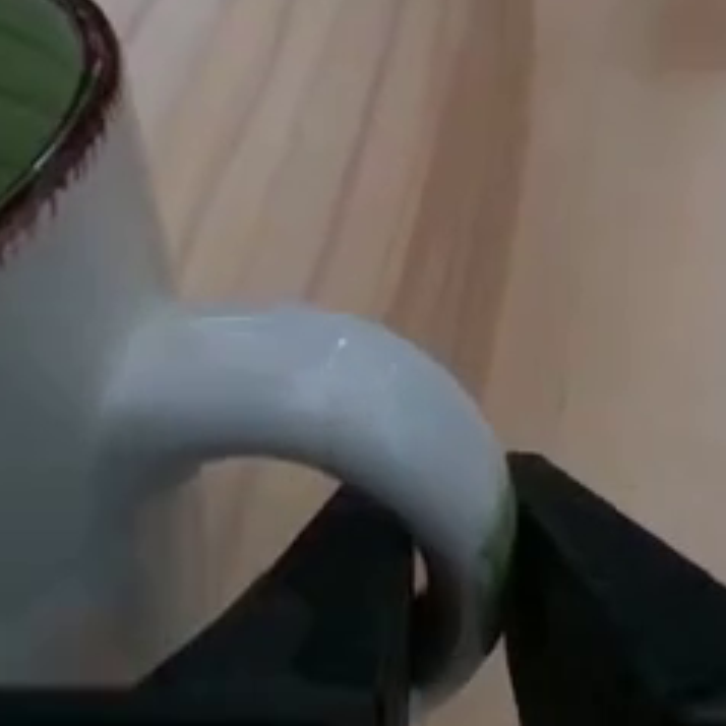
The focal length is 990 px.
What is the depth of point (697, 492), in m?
0.214
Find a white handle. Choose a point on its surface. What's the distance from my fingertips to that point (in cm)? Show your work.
Where the fingertips would meet: pixel (470, 509), depth: about 11.0 cm
White handle: pixel (294, 385), depth: about 7.8 cm
Ahead = object depth - fingertip depth = 7.8 - 11.0 = -3.2 cm
Right of the fingertips: about -1.7 cm
Down from the fingertips: about -1.5 cm
Total distance = sqrt(ahead^2 + right^2 + down^2) = sqrt((-3.2)^2 + (-1.7)^2 + (-1.5)^2) = 3.9 cm
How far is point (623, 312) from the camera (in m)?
0.245
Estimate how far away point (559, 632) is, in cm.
8.0
